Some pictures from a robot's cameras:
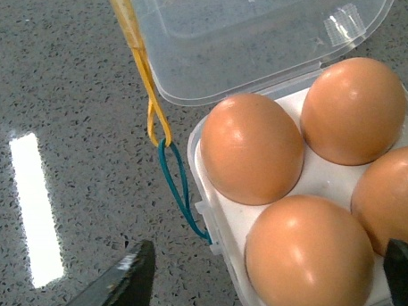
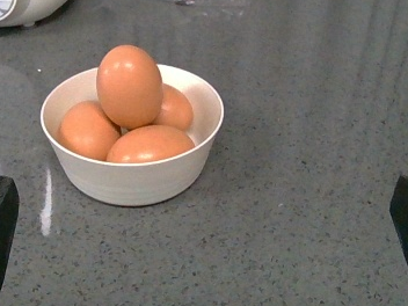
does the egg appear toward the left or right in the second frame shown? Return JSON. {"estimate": "left"}
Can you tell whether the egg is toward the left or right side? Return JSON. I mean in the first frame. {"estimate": "right"}
